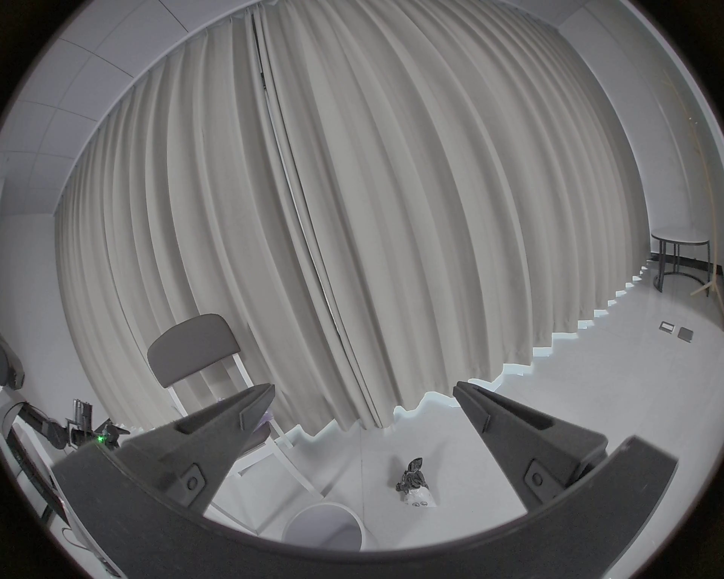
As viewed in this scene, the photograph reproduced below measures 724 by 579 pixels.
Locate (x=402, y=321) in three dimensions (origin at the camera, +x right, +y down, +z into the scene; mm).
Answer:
(177, 130, 800)

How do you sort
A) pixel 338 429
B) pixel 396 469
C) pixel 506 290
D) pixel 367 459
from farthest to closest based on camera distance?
pixel 338 429 → pixel 506 290 → pixel 367 459 → pixel 396 469

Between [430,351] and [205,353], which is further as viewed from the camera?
[430,351]

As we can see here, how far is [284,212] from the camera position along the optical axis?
661 mm

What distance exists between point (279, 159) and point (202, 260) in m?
0.573

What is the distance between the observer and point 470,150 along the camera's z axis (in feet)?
2.136

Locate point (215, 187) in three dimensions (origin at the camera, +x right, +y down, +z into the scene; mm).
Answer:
(-629, -446, 666)

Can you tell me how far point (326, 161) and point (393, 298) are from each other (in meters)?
0.619

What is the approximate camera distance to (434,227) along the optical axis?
2.193ft

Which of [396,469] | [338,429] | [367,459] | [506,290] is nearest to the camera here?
[396,469]

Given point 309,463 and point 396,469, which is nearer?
point 396,469

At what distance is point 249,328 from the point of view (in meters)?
0.875

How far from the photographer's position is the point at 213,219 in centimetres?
67.0

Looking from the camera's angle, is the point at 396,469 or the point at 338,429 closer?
the point at 396,469

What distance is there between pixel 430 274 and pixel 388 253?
184 millimetres

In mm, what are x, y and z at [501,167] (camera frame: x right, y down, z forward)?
(603, -523, 631)

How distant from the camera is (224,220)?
2.291 ft

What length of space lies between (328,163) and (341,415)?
44.23 inches

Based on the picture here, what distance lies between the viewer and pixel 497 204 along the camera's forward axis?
68.6 cm

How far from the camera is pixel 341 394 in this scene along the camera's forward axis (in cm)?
87.1

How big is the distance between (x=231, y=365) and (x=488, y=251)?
1.267 meters

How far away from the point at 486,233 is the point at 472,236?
8.8 centimetres

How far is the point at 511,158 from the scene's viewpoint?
2.089ft
